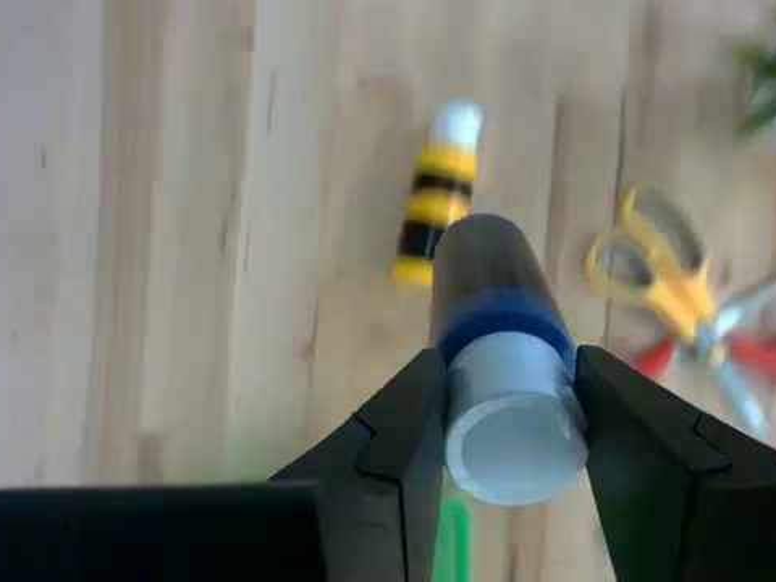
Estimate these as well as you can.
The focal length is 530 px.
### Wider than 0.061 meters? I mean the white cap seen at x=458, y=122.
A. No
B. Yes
A

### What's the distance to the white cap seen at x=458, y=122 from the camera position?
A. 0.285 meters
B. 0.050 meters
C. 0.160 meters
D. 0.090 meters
A

